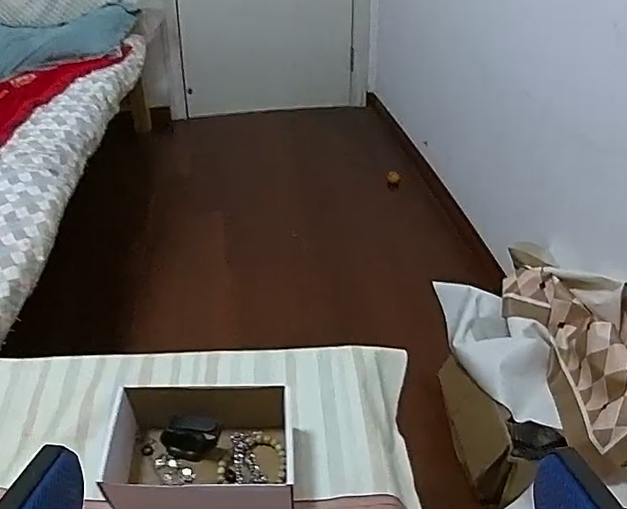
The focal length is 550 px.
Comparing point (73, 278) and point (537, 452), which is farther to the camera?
point (73, 278)

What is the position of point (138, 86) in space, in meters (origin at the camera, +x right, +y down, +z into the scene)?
(-0.765, -0.752, 2.246)

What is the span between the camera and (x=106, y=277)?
4.920ft

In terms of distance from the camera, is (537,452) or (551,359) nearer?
(537,452)

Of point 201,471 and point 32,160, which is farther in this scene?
point 32,160

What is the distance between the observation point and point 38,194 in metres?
1.002

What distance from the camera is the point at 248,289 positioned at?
4.814 feet

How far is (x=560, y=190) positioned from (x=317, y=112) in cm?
161.9

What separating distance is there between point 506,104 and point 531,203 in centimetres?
26.4

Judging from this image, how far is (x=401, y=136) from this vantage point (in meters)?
2.171

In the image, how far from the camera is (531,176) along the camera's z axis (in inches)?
47.46

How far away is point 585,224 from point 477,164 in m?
0.545

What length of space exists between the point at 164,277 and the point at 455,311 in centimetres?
82.5

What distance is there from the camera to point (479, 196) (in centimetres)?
151.6

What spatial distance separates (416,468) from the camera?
1008 mm

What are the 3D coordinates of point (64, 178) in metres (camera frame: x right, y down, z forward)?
(-0.556, -0.177, 1.128)

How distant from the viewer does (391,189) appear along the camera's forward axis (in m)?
1.927
